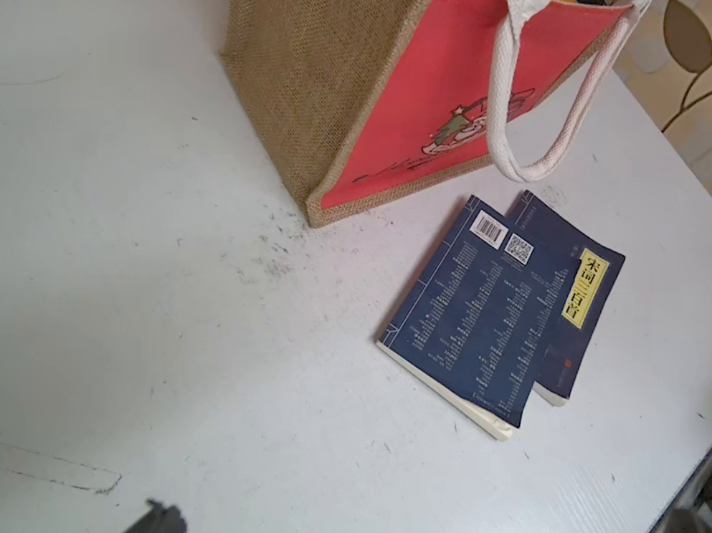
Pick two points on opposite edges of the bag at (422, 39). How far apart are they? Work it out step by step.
True span: about 31.8 cm
Opposite edges: (229, 18), (612, 61)
Span in pixels = sqrt((612 - 229)^2 + (61 - 18)^2) = 385 px
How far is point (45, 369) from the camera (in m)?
0.305
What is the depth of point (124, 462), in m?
0.299
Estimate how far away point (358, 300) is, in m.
0.407
